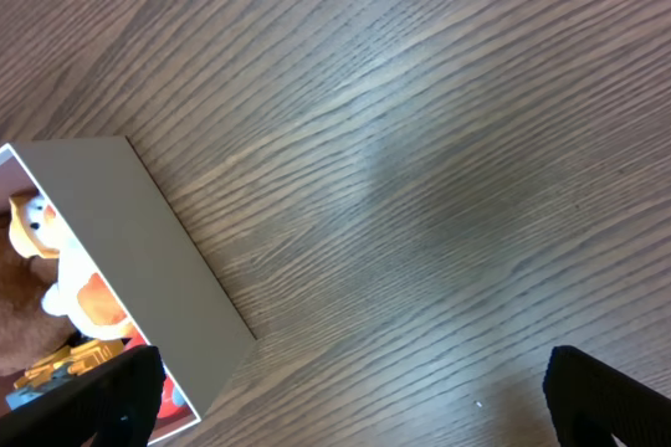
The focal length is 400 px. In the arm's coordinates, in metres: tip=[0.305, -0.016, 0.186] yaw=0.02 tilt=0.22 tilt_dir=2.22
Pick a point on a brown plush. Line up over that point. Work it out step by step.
Brown plush: at (8, 334)
Where the gripper would land: (386, 202)
Error right in the picture ≈ -0.258 m
Error up in the picture ≈ -0.090 m
Picture right, in the arm's axes = (cos(yaw), sin(yaw)) = (cos(0.02), sin(0.02)) = (1.000, 0.020)
Picture up, in the arm's axes = (-sin(yaw), cos(yaw)) = (-0.020, 1.000)
Move = error right × picture right + error up × picture up = -0.258 × (1.000, 0.020) + (-0.090) × (-0.020, 1.000) = (-0.256, -0.095) m
Goal = tip + move = (0.305, -0.016) + (-0.256, -0.095) = (0.049, -0.111) m
Distance to move = √((-0.256)² + (-0.095)²) = 0.273 m
Lined up already (within 0.02 m)? 0.273 ≥ 0.02, so no
